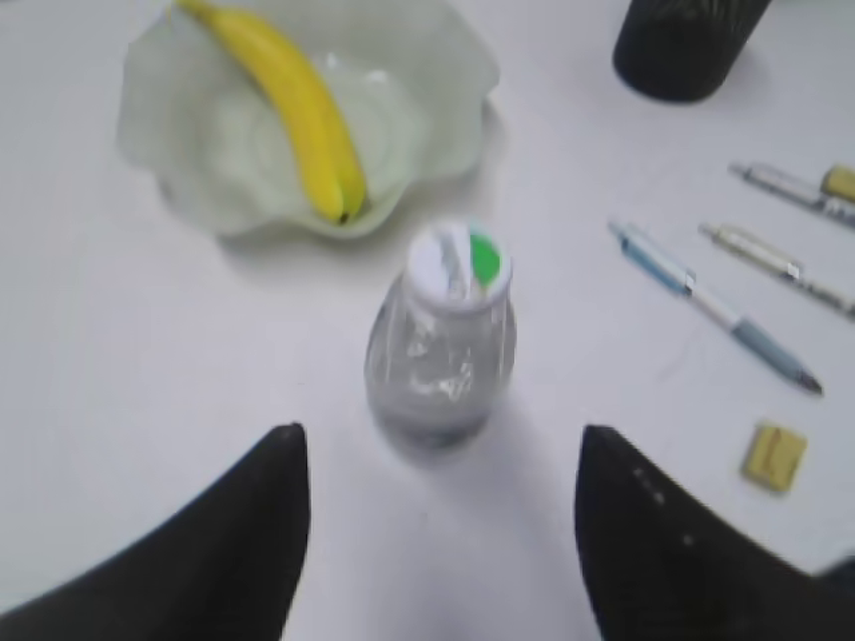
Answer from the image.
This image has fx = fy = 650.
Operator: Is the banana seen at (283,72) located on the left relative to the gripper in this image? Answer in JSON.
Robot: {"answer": true}
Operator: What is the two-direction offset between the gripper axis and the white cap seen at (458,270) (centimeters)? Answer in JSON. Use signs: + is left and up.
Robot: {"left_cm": -0.6, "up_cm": 1.6}
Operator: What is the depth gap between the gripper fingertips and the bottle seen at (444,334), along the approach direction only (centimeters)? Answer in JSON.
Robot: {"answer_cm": 8.4}
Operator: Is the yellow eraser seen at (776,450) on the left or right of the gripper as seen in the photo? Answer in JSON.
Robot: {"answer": "right"}
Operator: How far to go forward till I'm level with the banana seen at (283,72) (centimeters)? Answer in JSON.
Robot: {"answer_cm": 30.9}
